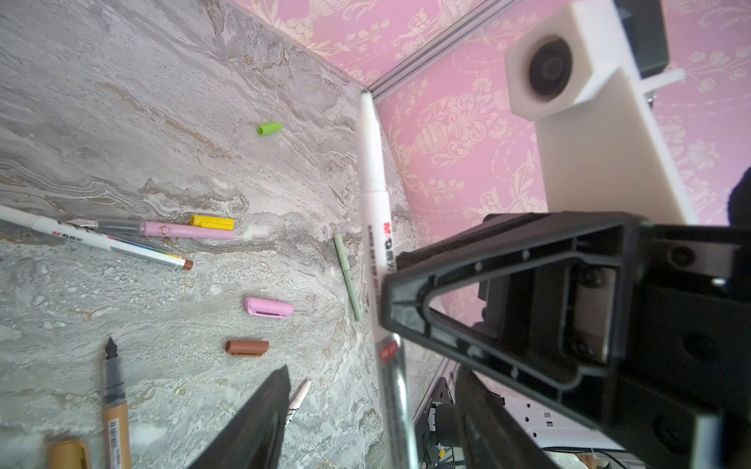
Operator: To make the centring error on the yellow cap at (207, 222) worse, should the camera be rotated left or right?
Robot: Right.
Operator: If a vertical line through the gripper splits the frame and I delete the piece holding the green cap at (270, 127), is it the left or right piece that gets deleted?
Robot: Left.
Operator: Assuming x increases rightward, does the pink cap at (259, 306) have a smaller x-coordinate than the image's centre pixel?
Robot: Yes.
